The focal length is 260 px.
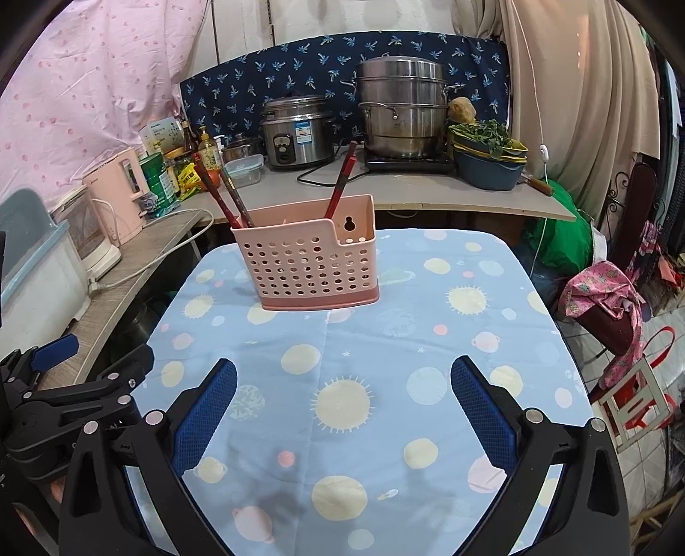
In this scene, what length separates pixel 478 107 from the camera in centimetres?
76.6

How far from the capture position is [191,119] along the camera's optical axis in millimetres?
918

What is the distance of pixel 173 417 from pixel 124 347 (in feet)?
2.18

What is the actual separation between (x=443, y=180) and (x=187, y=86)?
119.0 cm

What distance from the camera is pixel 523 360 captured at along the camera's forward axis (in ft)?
0.92

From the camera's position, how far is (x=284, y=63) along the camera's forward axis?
0.76m

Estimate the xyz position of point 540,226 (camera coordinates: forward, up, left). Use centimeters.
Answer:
(70.2, 20.5, -66.4)

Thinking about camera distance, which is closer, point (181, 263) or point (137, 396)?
point (137, 396)

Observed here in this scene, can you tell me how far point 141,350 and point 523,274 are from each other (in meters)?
0.54

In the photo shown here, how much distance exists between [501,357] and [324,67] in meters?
1.11

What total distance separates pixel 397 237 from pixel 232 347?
1.207 feet

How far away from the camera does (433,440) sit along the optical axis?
0.757 feet

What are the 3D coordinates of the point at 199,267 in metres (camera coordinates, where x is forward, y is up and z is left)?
(0.531, 0.045, 0.325)

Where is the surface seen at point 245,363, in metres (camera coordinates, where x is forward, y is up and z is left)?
(0.331, -0.103, 0.134)

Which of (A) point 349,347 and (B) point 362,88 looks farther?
(B) point 362,88

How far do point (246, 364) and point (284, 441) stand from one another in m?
0.12

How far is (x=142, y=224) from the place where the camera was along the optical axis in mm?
595

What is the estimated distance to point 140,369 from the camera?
113 millimetres

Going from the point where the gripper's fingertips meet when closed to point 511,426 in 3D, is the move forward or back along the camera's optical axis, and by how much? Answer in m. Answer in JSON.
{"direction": "back", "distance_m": 0.072}

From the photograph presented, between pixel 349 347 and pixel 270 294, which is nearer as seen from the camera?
pixel 349 347

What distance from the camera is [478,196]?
0.60 metres

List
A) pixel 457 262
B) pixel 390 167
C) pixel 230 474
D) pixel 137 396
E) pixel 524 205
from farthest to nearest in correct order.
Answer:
pixel 390 167 > pixel 524 205 > pixel 457 262 > pixel 137 396 > pixel 230 474

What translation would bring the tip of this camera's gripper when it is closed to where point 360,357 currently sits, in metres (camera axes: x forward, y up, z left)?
(0.193, -0.051, -0.019)

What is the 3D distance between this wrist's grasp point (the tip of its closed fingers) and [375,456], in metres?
0.17

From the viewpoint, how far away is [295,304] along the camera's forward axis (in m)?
0.40

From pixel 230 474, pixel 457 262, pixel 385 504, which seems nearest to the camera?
pixel 385 504

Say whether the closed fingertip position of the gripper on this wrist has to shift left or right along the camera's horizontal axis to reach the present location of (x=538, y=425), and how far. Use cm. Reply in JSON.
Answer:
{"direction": "right", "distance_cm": 5.4}
